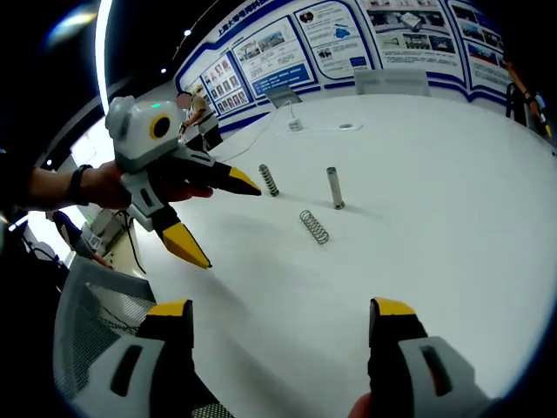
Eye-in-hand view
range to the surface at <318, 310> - 14.9 cm
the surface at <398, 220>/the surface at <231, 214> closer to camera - the surface at <398, 220>
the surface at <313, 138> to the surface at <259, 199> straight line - 25.9 cm
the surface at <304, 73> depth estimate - 180.6 cm
